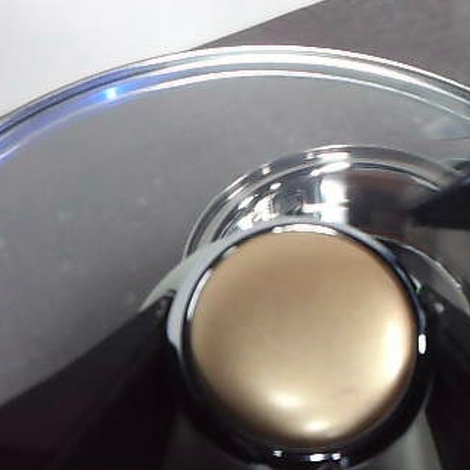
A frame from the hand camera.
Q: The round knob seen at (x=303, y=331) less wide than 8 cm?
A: yep
